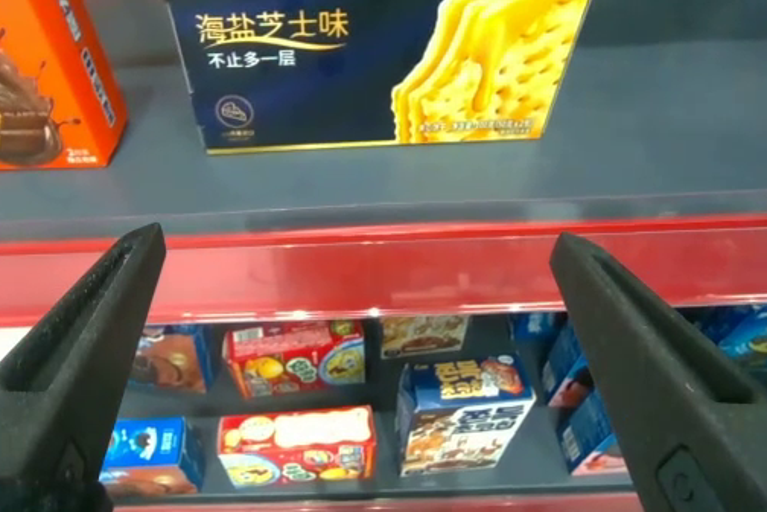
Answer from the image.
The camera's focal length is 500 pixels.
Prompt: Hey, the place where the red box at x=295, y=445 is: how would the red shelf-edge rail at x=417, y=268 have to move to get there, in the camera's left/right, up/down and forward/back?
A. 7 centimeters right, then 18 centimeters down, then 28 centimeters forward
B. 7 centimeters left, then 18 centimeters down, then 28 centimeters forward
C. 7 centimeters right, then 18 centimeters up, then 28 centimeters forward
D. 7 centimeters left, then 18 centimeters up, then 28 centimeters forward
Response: B

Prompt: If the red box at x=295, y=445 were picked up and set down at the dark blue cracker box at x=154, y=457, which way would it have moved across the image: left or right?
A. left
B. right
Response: A

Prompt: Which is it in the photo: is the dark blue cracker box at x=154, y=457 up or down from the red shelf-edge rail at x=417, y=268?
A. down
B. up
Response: A

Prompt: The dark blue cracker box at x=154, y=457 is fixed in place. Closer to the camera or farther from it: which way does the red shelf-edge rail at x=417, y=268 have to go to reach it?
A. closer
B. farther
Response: B

